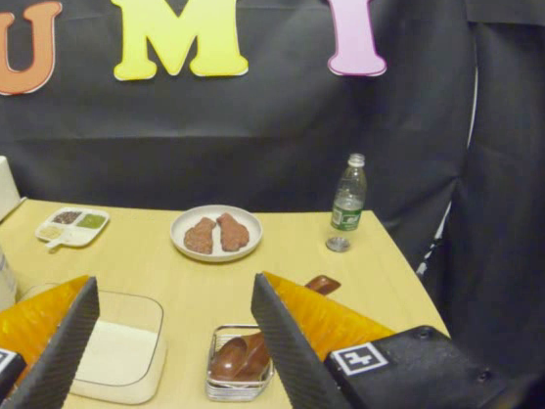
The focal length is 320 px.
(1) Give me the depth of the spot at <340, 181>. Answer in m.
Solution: It's about 0.626 metres away.
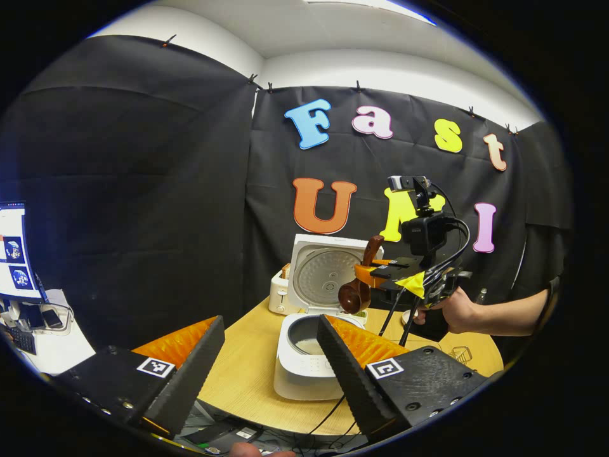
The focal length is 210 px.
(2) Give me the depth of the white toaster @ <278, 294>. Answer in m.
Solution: It's about 0.694 metres away.
